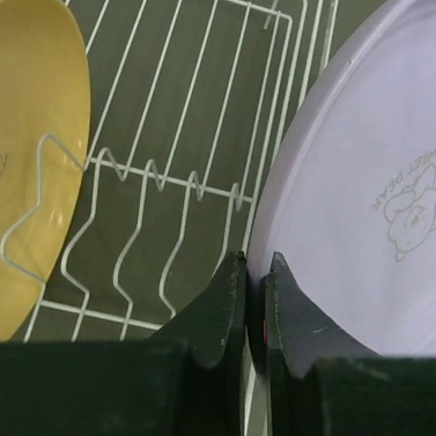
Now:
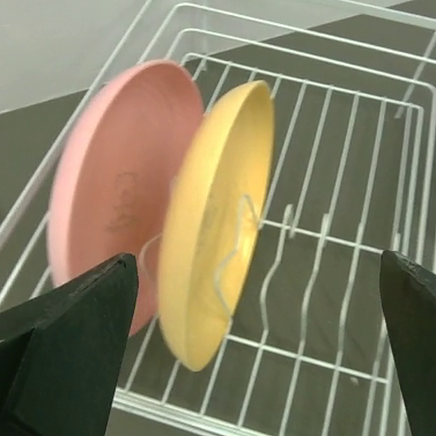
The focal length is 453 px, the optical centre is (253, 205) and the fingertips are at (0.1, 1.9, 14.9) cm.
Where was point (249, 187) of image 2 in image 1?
[55, 123]
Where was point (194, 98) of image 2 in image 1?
out of view
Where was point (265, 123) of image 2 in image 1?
[70, 35]
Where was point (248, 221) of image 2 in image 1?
[57, 166]
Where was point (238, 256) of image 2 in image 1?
[42, 212]
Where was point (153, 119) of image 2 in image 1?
out of view
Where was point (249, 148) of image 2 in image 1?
[52, 70]
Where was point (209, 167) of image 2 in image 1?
out of view
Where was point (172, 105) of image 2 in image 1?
out of view
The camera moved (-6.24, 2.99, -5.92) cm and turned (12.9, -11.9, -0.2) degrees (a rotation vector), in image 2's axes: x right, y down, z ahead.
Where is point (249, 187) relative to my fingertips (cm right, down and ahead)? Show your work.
In image 1: (55, 123)
Lens distortion: small
With the camera's turn undone = (55, 123) rotated by (-12.9, 11.9, 0.2) degrees = (161, 228)
Disparity in x = 161 - 249 = -88 px
Pixels from centre = 161 - 253 = -92 px
Depth = (focal length * move right - pixels from centre * move ahead) / disparity = (453 * (-6.24) - (-92) * (-5.92)) / (-88) = (-2826.72 - 544.64) / (-88) = -3371.36 / (-88) = 38.3 cm
Right of the camera = (x - centre x) * depth / focal length = (249 - 253) * 38.3 / 453 = -0.3 cm
Down from the camera = (y - centre y) * depth / focal length = (187 - 205) * 38.3 / 453 = -1.5 cm
From the fingertips = (right, down, depth) - fingertips = (-0.3, -1.5, 38.3) - (0.1, 1.9, 14.9) = (-0.4, -3.4, 23.4) cm
Would the fingertips close on that exact spot? no
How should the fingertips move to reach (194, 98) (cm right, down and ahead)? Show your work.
In image 1: out of view, so can't triangulate
Depth by eye: about 36.5 cm
Right of the camera = (x - centre x) * depth / focal length = (194 - 253) * 36.5 / 453 = -4.8 cm
Down from the camera = (y - centre y) * depth / focal length = (98 - 205) * 36.5 / 453 = -8.6 cm
From the fingertips = (right, down, depth) - fingertips = (-4.8, -8.6, 36.5) - (0.1, 1.9, 14.9) = (-4.9, -10.5, 21.6) cm
Would the fingertips close on that exact spot? no
